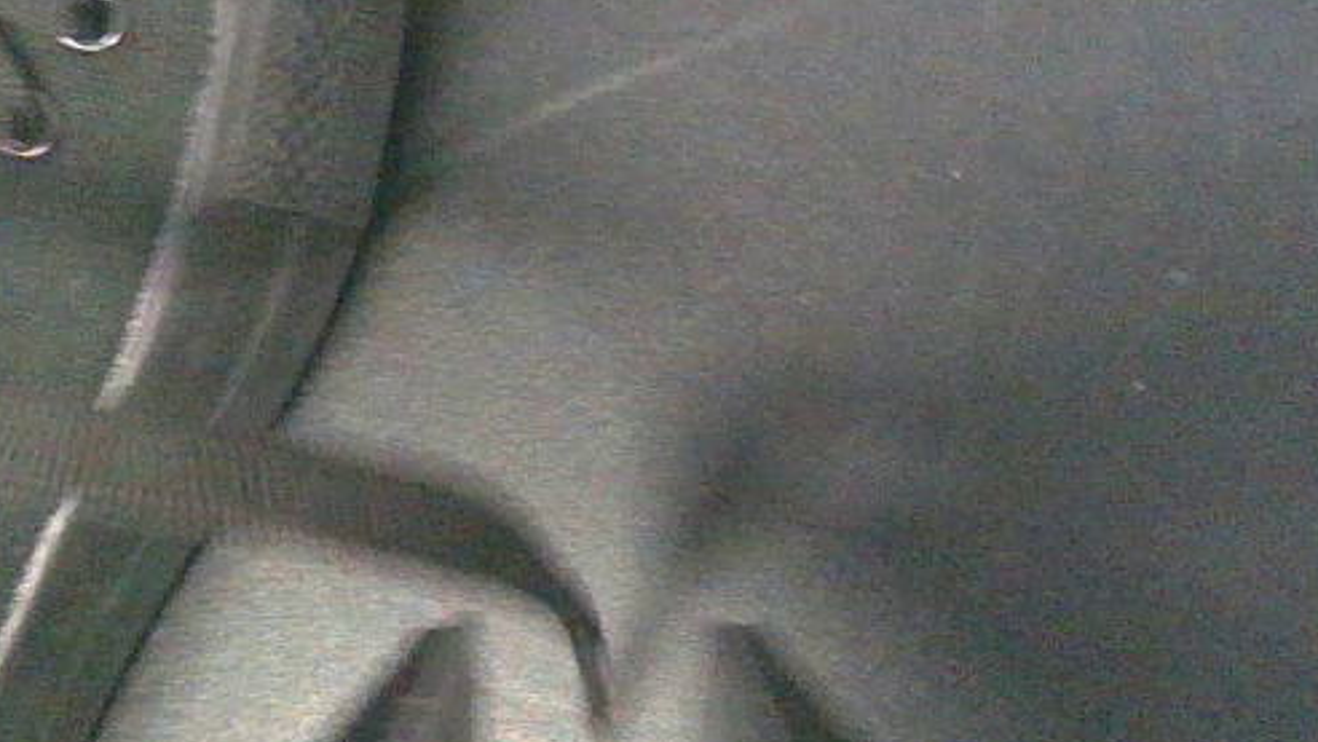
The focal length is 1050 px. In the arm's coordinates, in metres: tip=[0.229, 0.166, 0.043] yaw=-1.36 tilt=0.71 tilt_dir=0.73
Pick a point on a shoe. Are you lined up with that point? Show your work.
Shoe: at (73, 202)
Where the gripper would land if it went straight down: (712, 624)
Error right in the picture: about -0.069 m
Error up in the picture: about 0.053 m
Picture right, in the arm's axes = (cos(yaw), sin(yaw)) = (cos(-1.36), sin(-1.36)) = (0.209, -0.978)
Picture up, in the arm's axes = (-sin(yaw), cos(yaw)) = (0.978, 0.209)
Move = error right * picture right + error up * picture up = -0.069 * (0.209, -0.978) + 0.053 * (0.978, 0.209) = (0.037, 0.079) m
New position = tip + move = (0.229, 0.166) + (0.037, 0.079) = (0.266, 0.245) m
Distance to move = sqrt(0.037^2 + 0.079^2) = 0.087 m
Lined up (within 0.02 m)? 0.087 >= 0.02, so no
